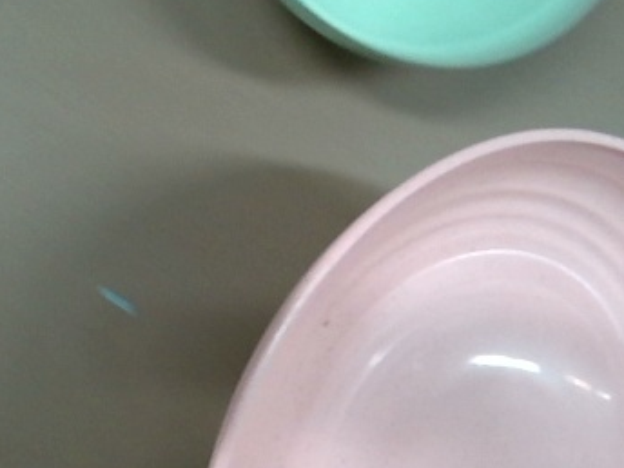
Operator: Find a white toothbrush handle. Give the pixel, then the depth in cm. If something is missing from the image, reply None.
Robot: None
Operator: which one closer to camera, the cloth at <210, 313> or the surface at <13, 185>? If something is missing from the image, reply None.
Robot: None
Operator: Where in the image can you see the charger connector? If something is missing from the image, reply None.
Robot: None
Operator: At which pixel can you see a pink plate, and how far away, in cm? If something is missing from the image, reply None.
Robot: <517, 456>, 20 centimeters
